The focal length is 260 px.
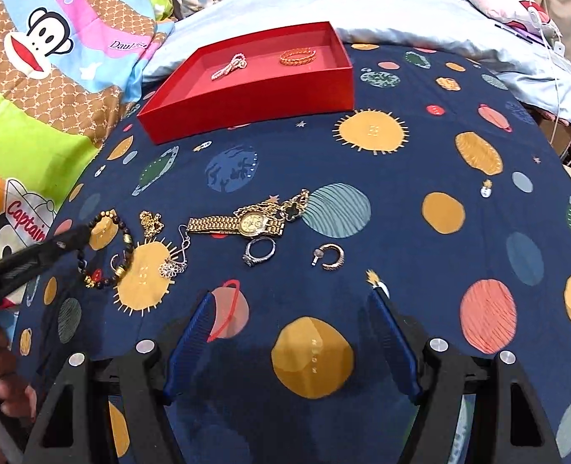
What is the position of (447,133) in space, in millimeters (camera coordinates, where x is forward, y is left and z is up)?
(202, -156, 95)

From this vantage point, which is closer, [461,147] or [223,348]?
[223,348]

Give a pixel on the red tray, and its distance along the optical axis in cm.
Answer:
(248, 102), 23.3 cm

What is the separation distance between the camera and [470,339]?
0.377 ft

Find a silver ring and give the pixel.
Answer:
[259,250]

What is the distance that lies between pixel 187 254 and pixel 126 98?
0.431 metres

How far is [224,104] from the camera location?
23.5 centimetres

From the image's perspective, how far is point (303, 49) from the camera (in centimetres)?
35.3

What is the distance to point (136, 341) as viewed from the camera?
15.7 cm

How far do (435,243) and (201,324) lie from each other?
14.8cm

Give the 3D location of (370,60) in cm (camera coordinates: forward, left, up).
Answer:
(30.7, -12.4, 25.3)

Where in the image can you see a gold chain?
(151, 221)

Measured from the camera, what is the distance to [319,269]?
0.529 feet

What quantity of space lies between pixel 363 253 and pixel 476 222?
0.091 meters

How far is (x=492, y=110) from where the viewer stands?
21.4 cm

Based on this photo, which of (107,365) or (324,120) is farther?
(324,120)

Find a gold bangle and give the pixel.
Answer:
(297, 57)

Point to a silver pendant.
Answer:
(172, 265)

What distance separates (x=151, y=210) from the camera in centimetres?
22.2

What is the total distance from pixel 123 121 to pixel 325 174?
408 millimetres

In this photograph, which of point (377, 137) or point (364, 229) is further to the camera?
point (377, 137)

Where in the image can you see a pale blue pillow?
(374,2)

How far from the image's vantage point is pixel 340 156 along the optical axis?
0.208 m
